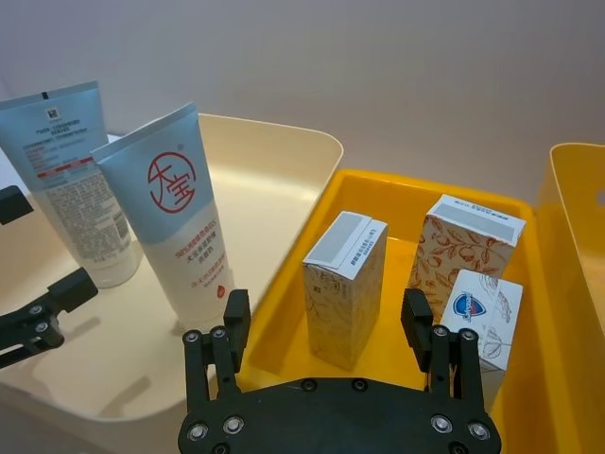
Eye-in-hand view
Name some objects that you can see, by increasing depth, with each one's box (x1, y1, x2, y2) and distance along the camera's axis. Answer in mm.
- small cardboard box: [441, 271, 523, 412], 197 mm
- yellow plastic bin: [238, 170, 581, 453], 212 mm
- blue white squeeze tube: [93, 104, 233, 330], 220 mm
- small cardboard box: [303, 212, 388, 370], 220 mm
- small cardboard box: [407, 195, 526, 323], 260 mm
- blue white squeeze tube: [0, 82, 138, 288], 266 mm
- cream plastic bin: [0, 114, 342, 453], 276 mm
- yellow plastic bin: [537, 144, 605, 453], 349 mm

